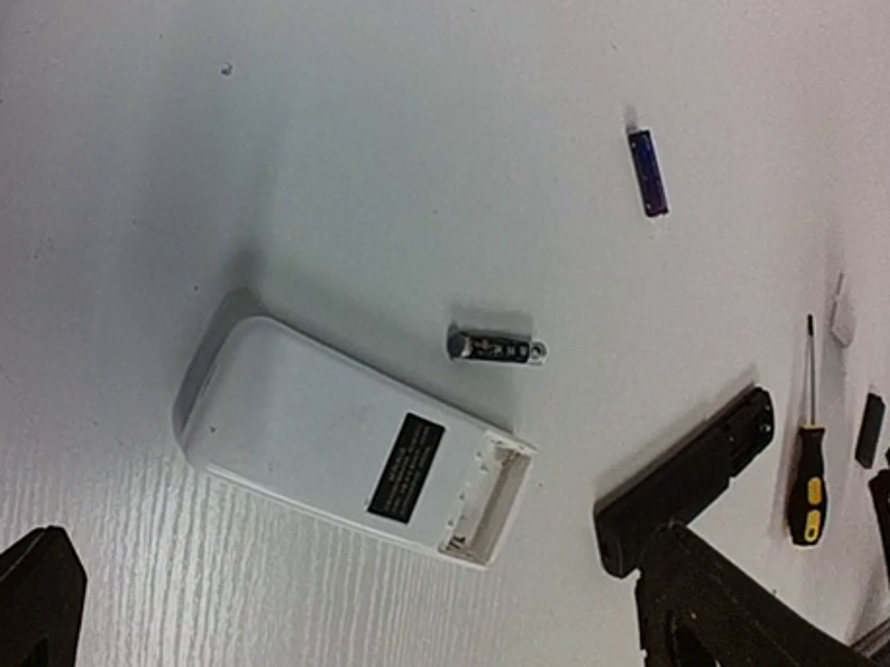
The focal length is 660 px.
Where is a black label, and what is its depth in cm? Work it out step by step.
Location: (408, 466)
Edges: (387, 517), (426, 421)
Size in pixels = sqrt((426 - 387)**2 + (517 - 421)**2) = 104 px
True size ~ 3.6 cm
Depth = focal length * true size / size in pixels = 660 * 3.6 / 104 = 22.8 cm
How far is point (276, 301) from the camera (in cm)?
22.4
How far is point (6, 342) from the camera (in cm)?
18.5
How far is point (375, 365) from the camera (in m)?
0.237
